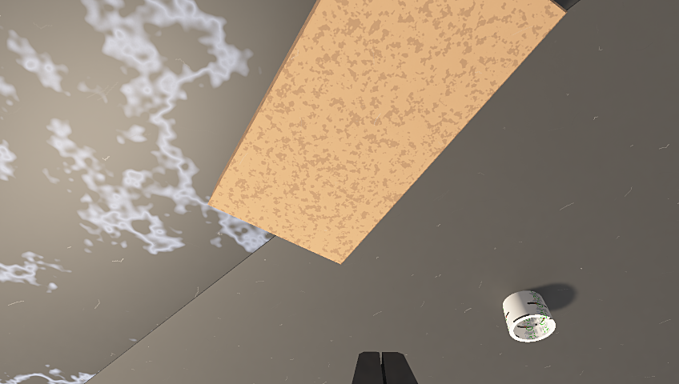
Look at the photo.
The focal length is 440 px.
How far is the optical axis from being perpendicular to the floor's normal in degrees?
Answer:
53
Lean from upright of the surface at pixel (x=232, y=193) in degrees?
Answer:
90
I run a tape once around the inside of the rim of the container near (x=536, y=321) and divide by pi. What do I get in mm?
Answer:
25
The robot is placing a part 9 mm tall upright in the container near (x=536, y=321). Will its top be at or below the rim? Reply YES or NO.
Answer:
YES
